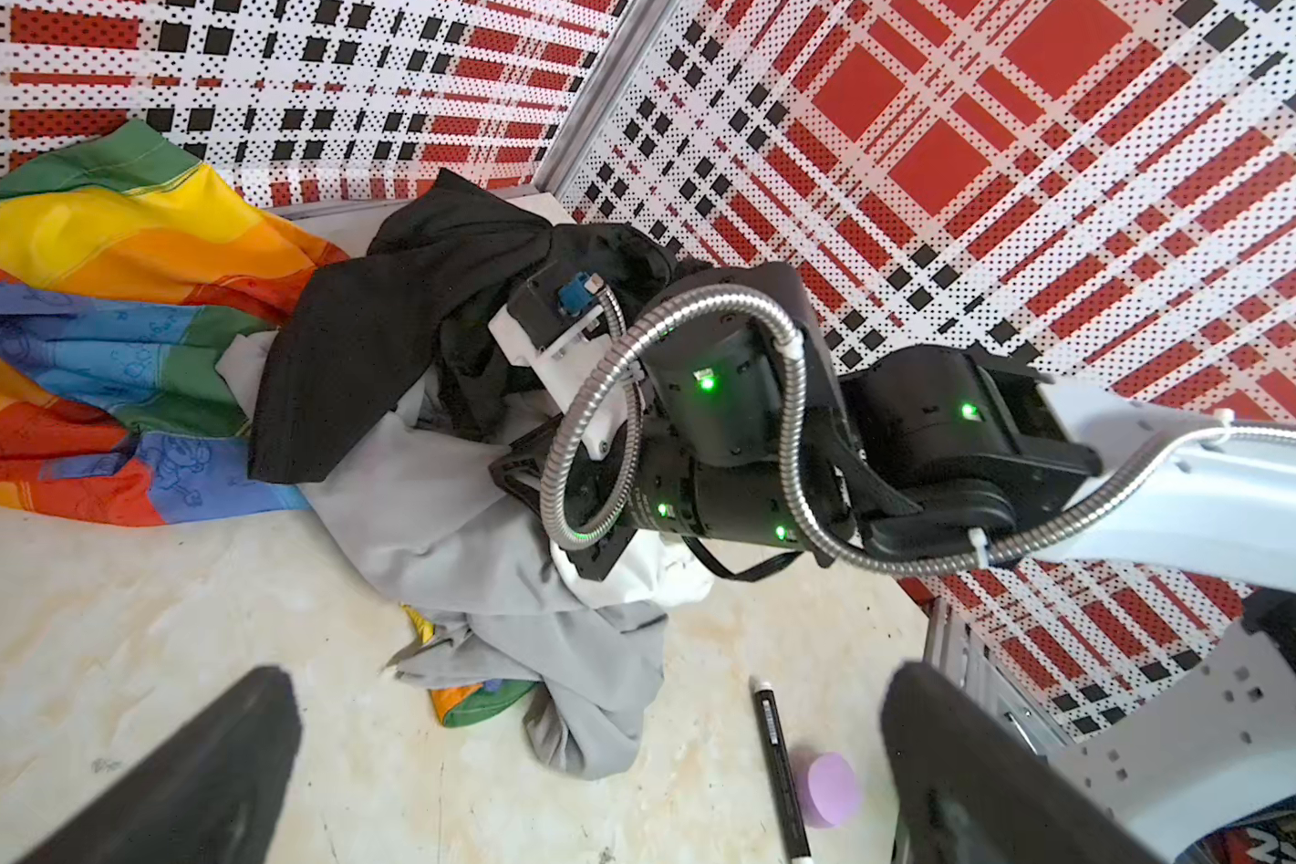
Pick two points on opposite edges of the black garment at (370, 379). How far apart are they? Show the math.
Physical span ≈ 25.8 cm
Opposite edges: (252, 477), (558, 225)
Span in pixels = sqrt((558 - 252)^2 + (477 - 225)^2) = 396 px
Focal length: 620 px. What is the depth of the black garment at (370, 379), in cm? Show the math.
Depth = focal length * physical span / span in pixels = 620 * 25.8 / 396 = 40.4 cm
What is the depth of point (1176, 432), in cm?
24.9
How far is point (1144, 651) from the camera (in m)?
0.68
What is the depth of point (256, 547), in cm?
38.4
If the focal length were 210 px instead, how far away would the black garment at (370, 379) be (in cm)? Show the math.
Depth = focal length * physical span / span in pixels = 210 * 25.8 / 396 = 13.7 cm
